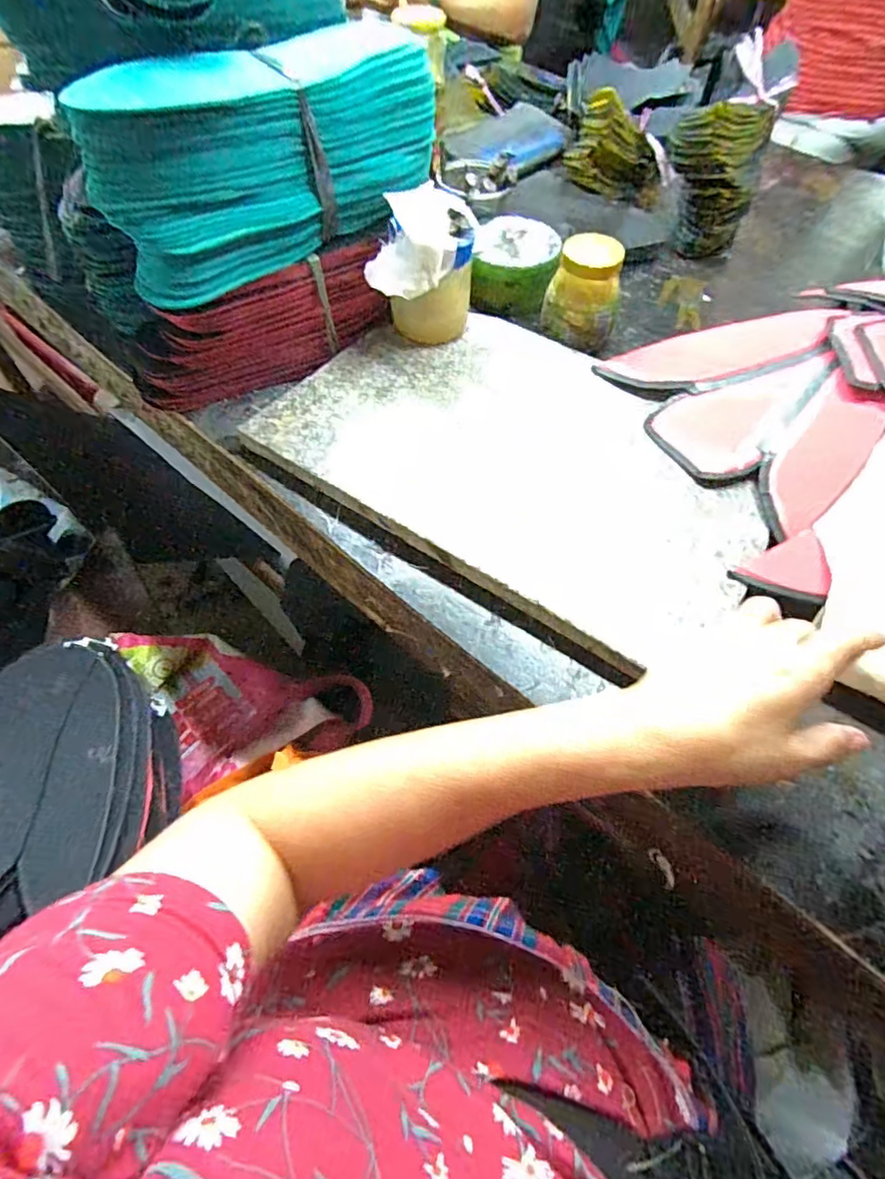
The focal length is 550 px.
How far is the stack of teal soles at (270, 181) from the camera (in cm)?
44.5
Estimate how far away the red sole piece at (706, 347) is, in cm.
49.2
